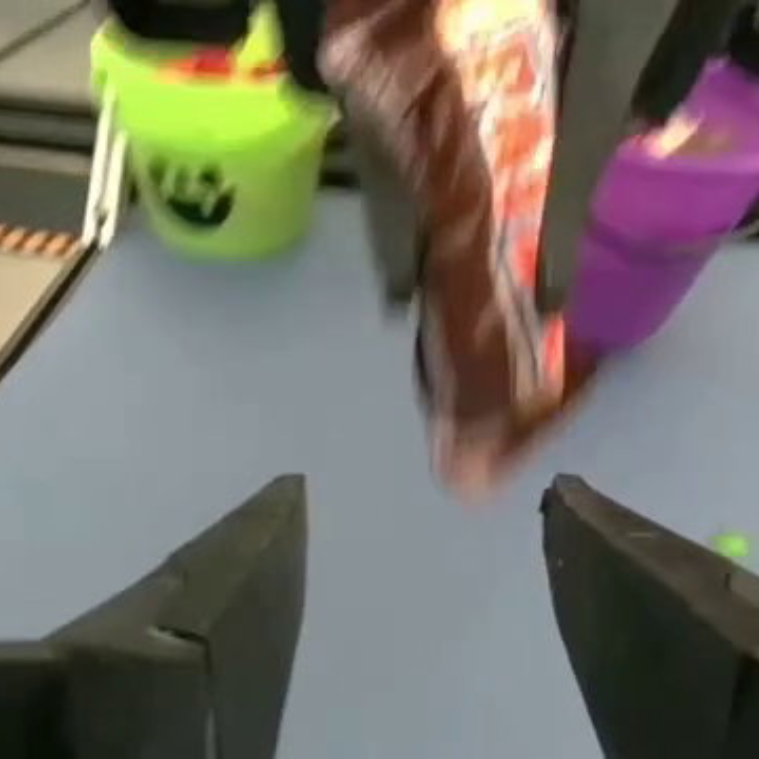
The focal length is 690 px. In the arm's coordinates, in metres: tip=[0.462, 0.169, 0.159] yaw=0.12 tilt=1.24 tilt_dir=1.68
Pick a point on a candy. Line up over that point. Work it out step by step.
Candy: at (490, 251)
Where the gripper would land: below the image
Gap right in the image ≈ 0.009 m
Gap up in the image ≈ 0.025 m
Image right, in the arm's axes = (cos(yaw), sin(yaw)) = (cos(0.12), sin(0.12)) = (0.993, 0.120)
Image up, in the arm's axes = (-sin(yaw), cos(yaw)) = (-0.120, 0.993)
Move = gap right * image right + gap up * image up = 0.009 * (0.993, 0.120) + 0.025 * (-0.120, 0.993) = (0.006, 0.026) m
Goal = tip + move = (0.462, 0.169) + (0.006, 0.026) = (0.468, 0.195) m
Distance to move = sqrt(0.006^2 + 0.026^2) = 0.027 m
Lined up before the move (within 0.02 m)? 0.027 >= 0.02, so no
